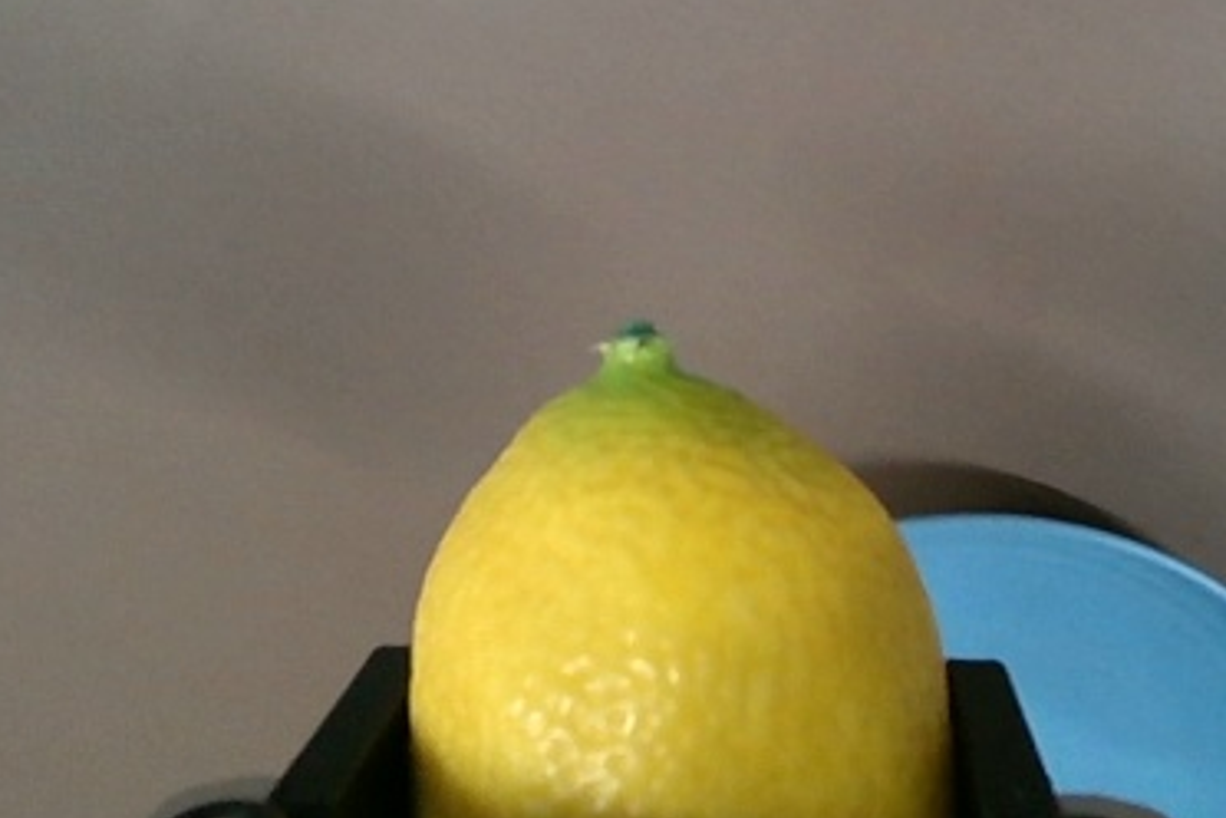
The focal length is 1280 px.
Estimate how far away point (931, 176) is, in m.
0.298
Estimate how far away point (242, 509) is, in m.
0.328
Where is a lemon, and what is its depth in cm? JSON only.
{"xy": [680, 694], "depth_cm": 12.2}
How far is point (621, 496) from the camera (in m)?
0.135
